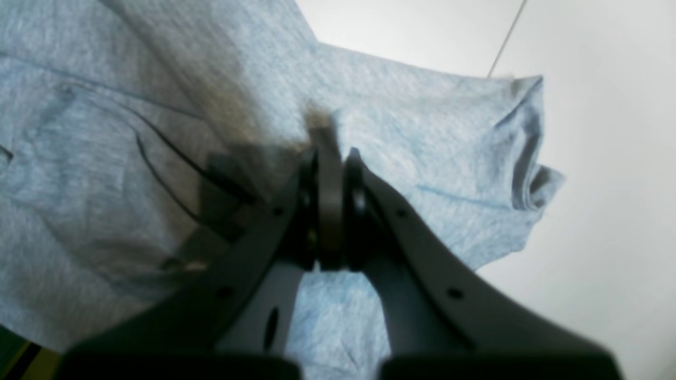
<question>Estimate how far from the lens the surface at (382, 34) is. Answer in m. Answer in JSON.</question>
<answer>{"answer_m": 0.164}</answer>
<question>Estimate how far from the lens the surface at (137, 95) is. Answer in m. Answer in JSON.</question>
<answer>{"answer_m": 0.137}</answer>
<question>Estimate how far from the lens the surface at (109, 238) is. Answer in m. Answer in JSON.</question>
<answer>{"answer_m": 0.146}</answer>
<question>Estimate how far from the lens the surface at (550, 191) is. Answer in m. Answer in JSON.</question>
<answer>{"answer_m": 0.192}</answer>
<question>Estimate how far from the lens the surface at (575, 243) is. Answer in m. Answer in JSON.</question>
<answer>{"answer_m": 0.224}</answer>
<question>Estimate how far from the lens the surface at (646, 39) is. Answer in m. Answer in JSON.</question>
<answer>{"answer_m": 0.188}</answer>
